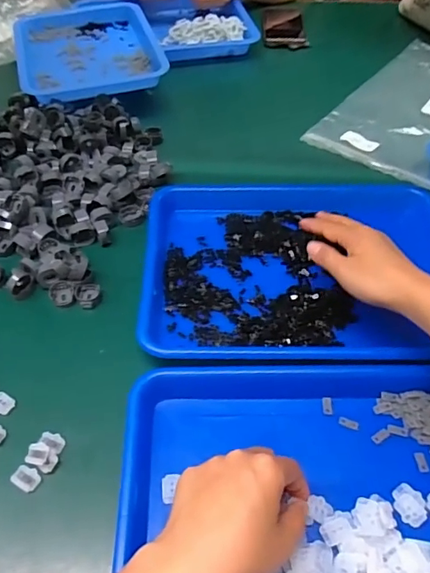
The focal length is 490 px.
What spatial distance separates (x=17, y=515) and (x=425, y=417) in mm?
339

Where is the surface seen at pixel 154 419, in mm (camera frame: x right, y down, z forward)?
(-52, 114, 410)

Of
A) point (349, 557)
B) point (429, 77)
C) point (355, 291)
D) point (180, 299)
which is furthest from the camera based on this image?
point (429, 77)

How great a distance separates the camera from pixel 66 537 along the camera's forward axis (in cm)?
35.1

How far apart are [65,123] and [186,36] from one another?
34.7cm

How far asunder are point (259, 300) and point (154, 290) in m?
0.107

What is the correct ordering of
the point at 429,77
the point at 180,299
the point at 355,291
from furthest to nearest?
1. the point at 429,77
2. the point at 180,299
3. the point at 355,291

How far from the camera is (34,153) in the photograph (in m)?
0.631

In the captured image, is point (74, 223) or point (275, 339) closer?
point (275, 339)

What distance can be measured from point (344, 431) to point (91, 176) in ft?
1.361

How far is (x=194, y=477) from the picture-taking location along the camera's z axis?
0.318m

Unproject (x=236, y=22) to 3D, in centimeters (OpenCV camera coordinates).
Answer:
(3.6, -46.3, 87.5)

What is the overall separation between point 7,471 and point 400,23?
992 mm

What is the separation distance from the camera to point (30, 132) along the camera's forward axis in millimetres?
638

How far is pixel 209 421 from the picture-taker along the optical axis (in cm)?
41.9

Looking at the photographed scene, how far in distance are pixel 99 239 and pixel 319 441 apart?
0.317 meters

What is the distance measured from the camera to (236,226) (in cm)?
57.4

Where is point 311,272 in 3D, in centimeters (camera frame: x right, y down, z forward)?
(10.1, -1.4, 51.9)

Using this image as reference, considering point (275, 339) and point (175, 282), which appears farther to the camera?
point (175, 282)

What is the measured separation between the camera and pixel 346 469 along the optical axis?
389mm

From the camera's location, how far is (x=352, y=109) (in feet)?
2.504

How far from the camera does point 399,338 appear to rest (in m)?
0.461

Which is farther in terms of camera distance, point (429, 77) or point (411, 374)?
point (429, 77)
